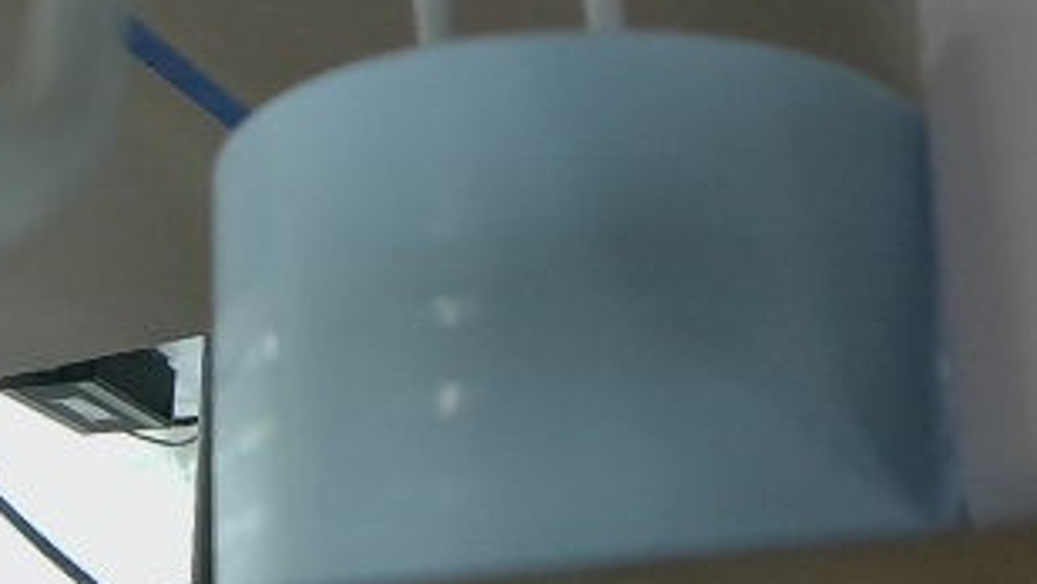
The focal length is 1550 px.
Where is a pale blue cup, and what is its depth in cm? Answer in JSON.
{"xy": [568, 300], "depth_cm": 10.1}
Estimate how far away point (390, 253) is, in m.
0.106
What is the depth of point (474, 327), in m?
0.102
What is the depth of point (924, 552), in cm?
6.6
